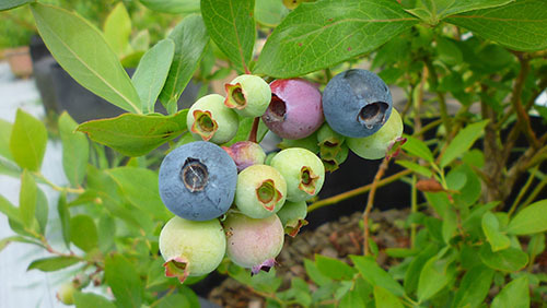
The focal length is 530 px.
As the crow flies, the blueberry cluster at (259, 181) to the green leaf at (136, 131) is 3.1 centimetres.
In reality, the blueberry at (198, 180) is 1.6 centimetres wide.
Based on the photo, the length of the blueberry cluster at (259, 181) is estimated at 5.8 centimetres.
